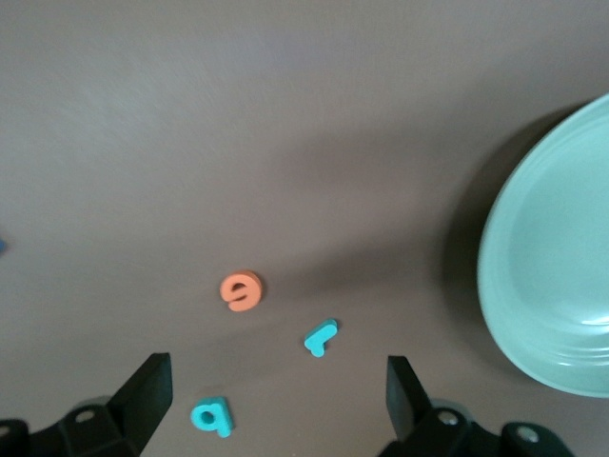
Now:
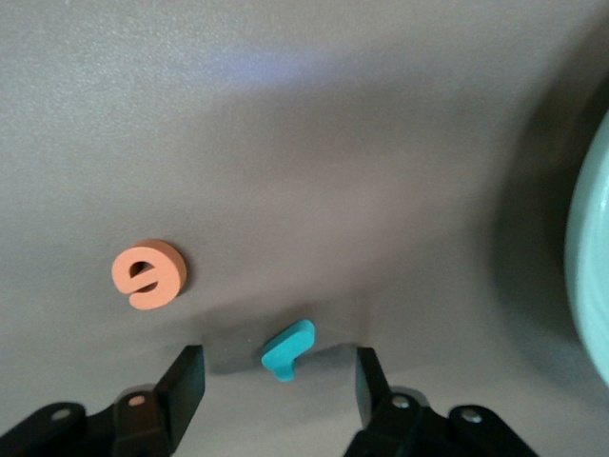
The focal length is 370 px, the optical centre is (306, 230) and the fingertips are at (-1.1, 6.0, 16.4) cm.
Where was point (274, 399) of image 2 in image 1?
[310, 369]
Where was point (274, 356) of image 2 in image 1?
[312, 341]
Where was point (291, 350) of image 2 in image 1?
[322, 337]
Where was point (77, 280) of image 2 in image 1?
[197, 293]
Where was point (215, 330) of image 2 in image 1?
[277, 324]
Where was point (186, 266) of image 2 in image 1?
[263, 285]
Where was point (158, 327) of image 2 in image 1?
[244, 322]
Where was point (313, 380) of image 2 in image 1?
[335, 356]
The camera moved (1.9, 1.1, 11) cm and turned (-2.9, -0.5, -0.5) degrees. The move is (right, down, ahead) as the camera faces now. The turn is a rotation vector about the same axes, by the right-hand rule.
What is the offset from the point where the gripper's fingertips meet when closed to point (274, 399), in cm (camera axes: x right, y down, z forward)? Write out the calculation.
Same point in image 1: (310, 369)
Lens distortion: small
Without the rotation = (310, 369) rotated by (2.9, 0.5, 0.5) degrees = (312, 348)
Parallax in y = 348 - 399 = -51 px
Pixels from centre = 348 - 230 = 118 px
Depth = (focal length * move down - pixels from centre * move ahead) / parallax = (370 * 1.1 - 118 * 11) / (-51) = (407 - 1298) / (-51) = -891 / (-51) = 17.5 cm
Right of the camera = (x - centre x) * depth / focal length = (274 - 306) * 17.5 / 370 = -1.5 cm
Down from the camera = (y - centre y) * depth / focal length = (399 - 230) * 17.5 / 370 = 8.0 cm
Offset = (right, down, depth) - fingertips = (-1.5, 8.0, 17.5) - (-1.1, 6.0, 16.4) = (-0.4, 2.0, 1.1) cm
Is that point where the fingertips would close? no
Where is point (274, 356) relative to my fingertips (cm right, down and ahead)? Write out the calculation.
Same point in image 1: (312, 341)
Lens distortion: small
Without the rotation = (312, 341) rotated by (2.9, 0.5, 0.5) degrees = (314, 321)
Parallax in x = 314 - 274 = 40 px
Pixels from centre = 314 - 306 = 8 px
Depth = (focal length * move right - pixels from centre * move ahead) / parallax = (370 * 1.9 - 8 * 11) / 40 = (703 - 88) / 40 = 615 / 40 = 15.4 cm
Right of the camera = (x - centre x) * depth / focal length = (274 - 306) * 15.4 / 370 = -1.3 cm
Down from the camera = (y - centre y) * depth / focal length = (356 - 230) * 15.4 / 370 = 5.2 cm
Offset = (right, down, depth) - fingertips = (-1.3, 5.2, 15.4) - (-1.1, 6.0, 16.4) = (-0.2, -0.8, -1.0) cm
Is that point where the fingertips would close? yes
